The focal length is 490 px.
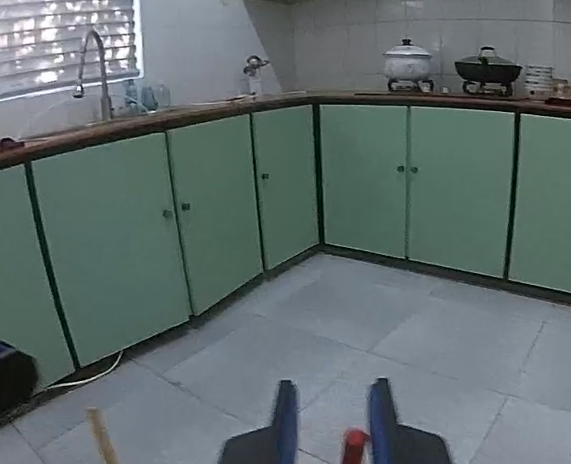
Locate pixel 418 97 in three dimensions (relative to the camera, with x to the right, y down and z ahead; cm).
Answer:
(53.7, -56.3, 190.0)

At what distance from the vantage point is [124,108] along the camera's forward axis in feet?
6.56

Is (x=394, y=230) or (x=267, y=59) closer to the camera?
(x=394, y=230)

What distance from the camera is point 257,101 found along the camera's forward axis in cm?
201.5

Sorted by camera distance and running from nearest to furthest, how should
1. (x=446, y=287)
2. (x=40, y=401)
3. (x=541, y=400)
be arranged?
(x=541, y=400)
(x=40, y=401)
(x=446, y=287)

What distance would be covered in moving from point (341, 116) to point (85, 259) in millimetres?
1291

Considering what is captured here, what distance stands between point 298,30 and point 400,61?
0.95m

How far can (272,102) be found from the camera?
2.00 m

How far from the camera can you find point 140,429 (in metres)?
1.25

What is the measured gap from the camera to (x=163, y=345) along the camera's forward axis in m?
1.69

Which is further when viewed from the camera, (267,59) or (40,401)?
(267,59)

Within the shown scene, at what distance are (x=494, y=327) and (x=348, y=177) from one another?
0.97 metres

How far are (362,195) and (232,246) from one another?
0.68 metres

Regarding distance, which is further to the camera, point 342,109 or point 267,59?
point 267,59

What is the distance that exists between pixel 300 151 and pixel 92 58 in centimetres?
103.0

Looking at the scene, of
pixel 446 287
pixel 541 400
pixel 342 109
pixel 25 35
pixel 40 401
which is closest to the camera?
pixel 541 400

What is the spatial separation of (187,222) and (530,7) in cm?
184.0

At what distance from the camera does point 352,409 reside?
127.6cm

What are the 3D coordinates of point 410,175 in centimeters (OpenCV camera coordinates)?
(53.0, -24.6, 202.3)

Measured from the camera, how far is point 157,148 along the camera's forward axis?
155.0cm

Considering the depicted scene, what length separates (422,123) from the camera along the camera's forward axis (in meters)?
1.91

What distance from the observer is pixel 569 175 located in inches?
61.98

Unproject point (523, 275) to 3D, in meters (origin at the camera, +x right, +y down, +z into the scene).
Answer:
(0.969, 0.166, 1.811)
